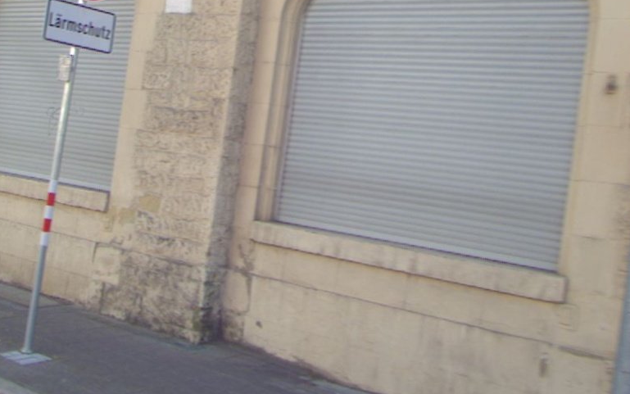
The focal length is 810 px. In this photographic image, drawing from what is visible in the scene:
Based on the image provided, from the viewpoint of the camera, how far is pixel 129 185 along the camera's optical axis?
7665 millimetres

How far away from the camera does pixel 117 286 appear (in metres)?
7.62

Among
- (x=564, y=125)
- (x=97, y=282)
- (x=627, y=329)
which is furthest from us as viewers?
(x=97, y=282)

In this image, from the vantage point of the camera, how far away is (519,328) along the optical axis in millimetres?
6015

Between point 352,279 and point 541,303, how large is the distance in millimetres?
1480

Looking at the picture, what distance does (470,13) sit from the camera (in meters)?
6.53

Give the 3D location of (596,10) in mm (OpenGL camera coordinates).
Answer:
(1960, 1277, -5941)

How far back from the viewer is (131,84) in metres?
7.76

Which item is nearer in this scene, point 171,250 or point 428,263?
point 428,263

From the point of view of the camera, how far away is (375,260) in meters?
6.57

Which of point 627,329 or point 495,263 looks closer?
point 627,329

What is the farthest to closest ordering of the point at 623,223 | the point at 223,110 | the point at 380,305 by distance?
the point at 223,110 > the point at 380,305 > the point at 623,223

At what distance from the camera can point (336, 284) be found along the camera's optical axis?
22.2ft

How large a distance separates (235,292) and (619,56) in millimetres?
3632

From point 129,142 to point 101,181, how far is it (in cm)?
72

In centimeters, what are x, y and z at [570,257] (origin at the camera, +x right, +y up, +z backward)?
(177, -40, -596)

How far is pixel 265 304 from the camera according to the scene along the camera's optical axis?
7119mm

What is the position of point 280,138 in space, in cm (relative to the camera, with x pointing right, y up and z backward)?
(-33, 50, -729)

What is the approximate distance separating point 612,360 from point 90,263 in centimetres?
472

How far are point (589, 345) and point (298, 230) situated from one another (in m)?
2.48

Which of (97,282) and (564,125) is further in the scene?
(97,282)

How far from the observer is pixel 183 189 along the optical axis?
7.30m

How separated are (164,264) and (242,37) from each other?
2.12 metres
